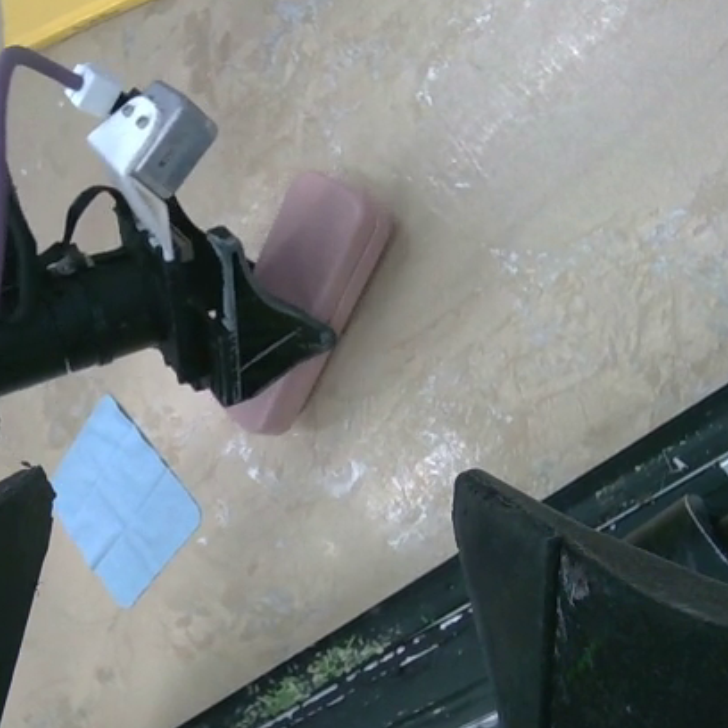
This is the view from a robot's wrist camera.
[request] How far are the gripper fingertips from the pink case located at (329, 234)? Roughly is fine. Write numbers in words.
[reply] thirty-one centimetres
